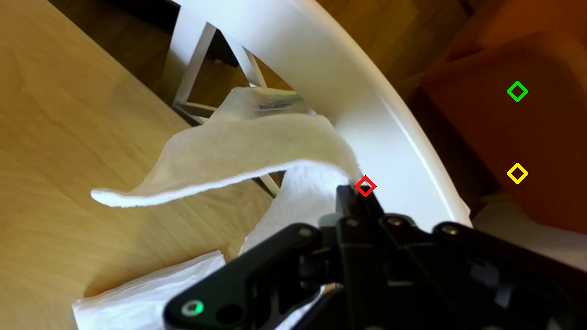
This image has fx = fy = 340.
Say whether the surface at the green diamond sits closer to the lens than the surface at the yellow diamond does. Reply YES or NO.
YES
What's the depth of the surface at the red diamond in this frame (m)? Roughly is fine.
about 0.17 meters
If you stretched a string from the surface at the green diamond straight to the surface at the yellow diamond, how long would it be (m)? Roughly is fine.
about 0.33 meters
